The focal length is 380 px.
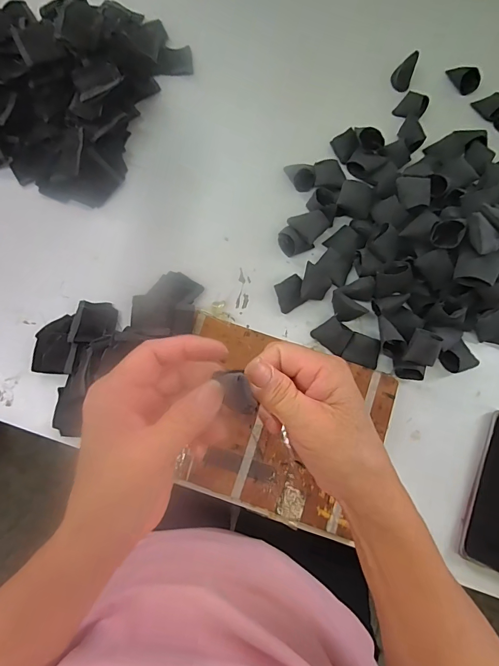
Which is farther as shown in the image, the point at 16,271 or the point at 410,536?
the point at 16,271

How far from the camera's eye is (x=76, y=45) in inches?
17.29

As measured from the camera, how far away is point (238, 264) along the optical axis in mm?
469

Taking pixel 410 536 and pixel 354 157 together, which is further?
pixel 354 157

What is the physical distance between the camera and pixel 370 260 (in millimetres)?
435

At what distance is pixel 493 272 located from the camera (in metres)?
0.377

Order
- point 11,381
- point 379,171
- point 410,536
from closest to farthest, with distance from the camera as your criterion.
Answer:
point 410,536 < point 11,381 < point 379,171

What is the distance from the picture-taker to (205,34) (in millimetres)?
546

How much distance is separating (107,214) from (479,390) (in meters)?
0.503

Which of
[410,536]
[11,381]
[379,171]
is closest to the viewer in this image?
[410,536]

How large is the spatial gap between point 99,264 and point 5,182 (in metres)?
0.171

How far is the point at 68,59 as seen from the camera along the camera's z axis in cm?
44.6

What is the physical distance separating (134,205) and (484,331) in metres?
0.451

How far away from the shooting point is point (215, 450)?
403 millimetres

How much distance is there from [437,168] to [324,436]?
419mm

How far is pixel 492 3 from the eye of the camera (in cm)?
59.6

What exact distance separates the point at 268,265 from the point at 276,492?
0.262m

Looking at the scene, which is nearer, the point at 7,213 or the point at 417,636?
the point at 417,636

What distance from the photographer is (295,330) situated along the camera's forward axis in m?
0.452

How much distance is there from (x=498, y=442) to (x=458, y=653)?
25.1 centimetres

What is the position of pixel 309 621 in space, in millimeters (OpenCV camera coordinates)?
(51, 244, 319)

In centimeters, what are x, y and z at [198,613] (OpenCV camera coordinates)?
(-3.7, 20.1, 27.1)

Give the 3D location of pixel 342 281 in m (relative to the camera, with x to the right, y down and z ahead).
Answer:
(0.114, -0.063, 0.461)
